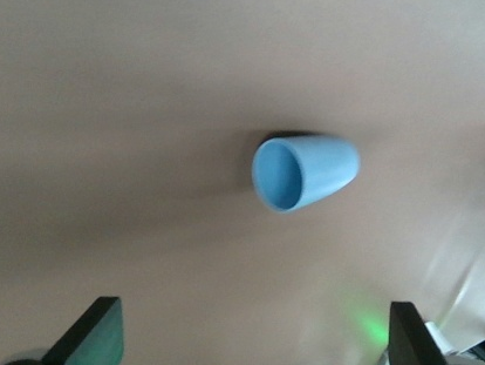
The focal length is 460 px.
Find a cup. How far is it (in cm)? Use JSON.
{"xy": [289, 184], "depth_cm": 50.6}
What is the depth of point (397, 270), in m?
0.859
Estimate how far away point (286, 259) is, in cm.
62.2
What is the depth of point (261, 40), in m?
0.437
